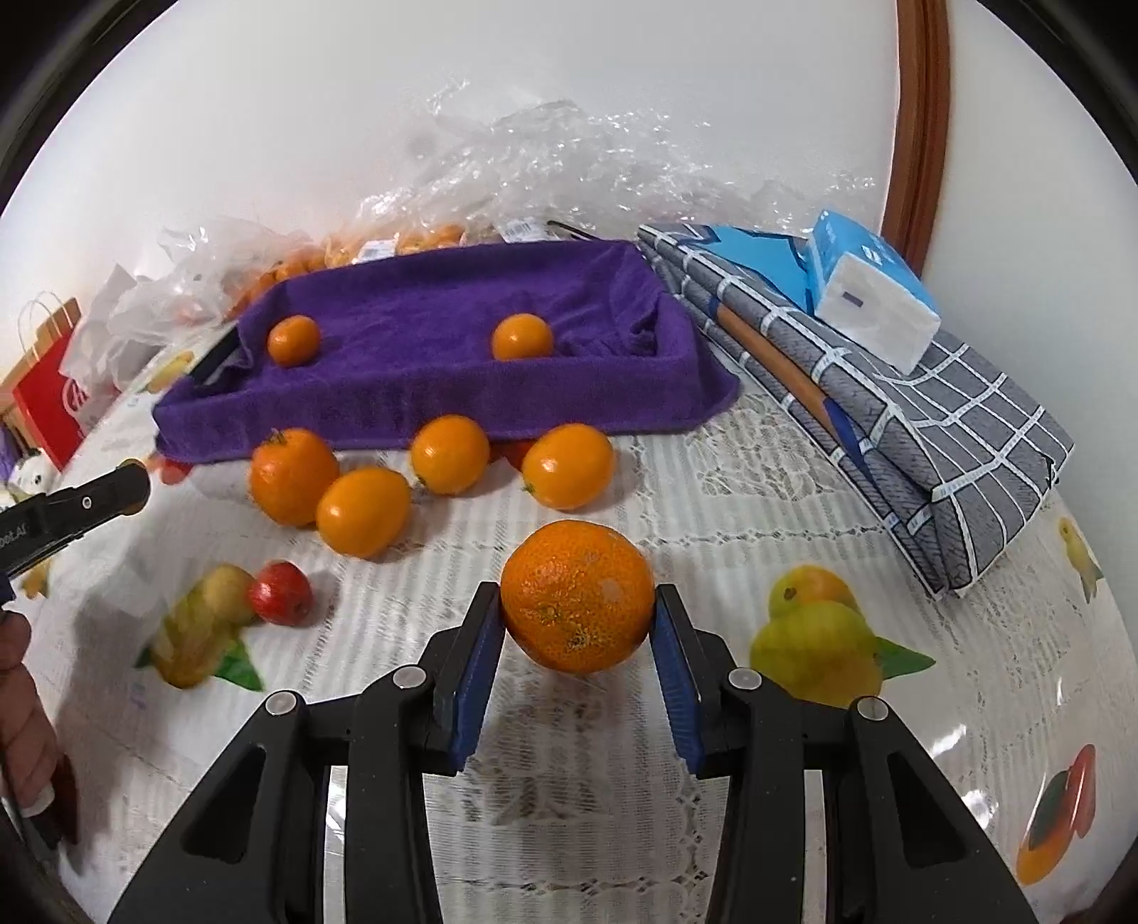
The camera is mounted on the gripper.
**Question:** Which way should a wrist camera swing, left or right, to re-center its view from the small red fruit at x=278, y=591 to the small orange at x=578, y=591?
**Answer:** right

**Question:** Which way should the camera pan to bring the small red fruit at x=278, y=591 to the centre of the view, left or right?
**Answer:** left

